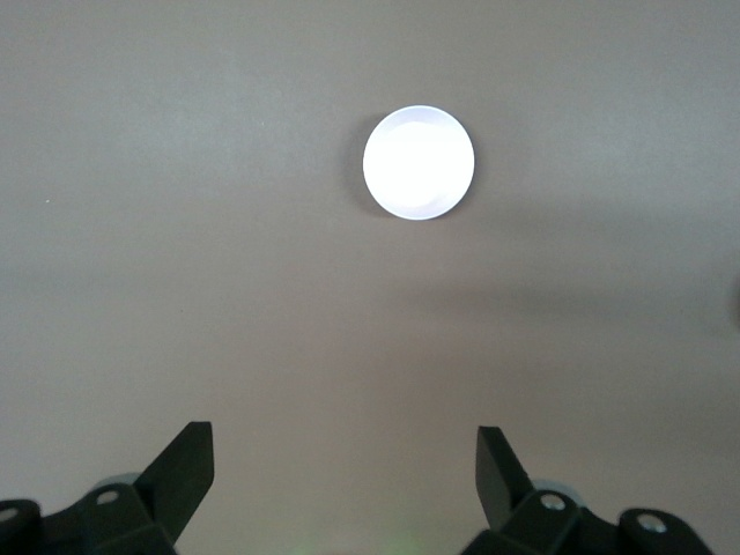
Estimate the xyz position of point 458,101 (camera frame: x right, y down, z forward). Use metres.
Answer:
(0.097, -0.207, 0.509)

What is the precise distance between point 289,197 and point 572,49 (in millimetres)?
360

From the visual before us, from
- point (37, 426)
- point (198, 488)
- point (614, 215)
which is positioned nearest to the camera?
point (198, 488)

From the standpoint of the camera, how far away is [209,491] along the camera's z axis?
0.643 metres

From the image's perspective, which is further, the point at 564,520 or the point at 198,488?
the point at 198,488

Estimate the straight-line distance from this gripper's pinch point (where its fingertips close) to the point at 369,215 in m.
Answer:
0.404

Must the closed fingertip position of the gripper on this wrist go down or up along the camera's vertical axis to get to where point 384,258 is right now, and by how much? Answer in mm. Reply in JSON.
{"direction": "up", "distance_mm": 92}

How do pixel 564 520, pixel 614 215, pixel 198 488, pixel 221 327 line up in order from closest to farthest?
pixel 564 520 → pixel 198 488 → pixel 614 215 → pixel 221 327

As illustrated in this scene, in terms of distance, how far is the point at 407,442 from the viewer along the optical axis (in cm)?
61.4

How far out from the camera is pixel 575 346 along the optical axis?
22.59 inches

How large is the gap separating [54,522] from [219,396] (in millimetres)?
529

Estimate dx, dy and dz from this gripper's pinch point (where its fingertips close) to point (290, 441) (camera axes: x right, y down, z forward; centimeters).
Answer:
(-10.4, 15.7, 45.4)

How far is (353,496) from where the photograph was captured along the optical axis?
638mm

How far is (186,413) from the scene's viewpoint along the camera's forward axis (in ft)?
2.010

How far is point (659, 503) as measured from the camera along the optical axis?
2.043 feet

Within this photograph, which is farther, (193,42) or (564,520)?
(193,42)

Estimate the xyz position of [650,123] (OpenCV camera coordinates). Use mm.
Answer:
(316, -182, 507)

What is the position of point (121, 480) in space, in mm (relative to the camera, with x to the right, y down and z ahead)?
(-363, 286, 641)

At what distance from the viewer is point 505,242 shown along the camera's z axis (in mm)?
545

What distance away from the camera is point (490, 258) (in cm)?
55.0

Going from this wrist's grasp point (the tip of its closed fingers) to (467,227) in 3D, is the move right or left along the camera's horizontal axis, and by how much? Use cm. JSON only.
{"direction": "right", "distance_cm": 12.4}

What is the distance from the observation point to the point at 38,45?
1.660ft

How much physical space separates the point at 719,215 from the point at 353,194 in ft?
1.437

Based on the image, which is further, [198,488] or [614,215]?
[614,215]

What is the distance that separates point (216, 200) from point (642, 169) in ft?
1.659

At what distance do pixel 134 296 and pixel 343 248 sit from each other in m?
0.279

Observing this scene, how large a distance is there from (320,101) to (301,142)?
5.2cm
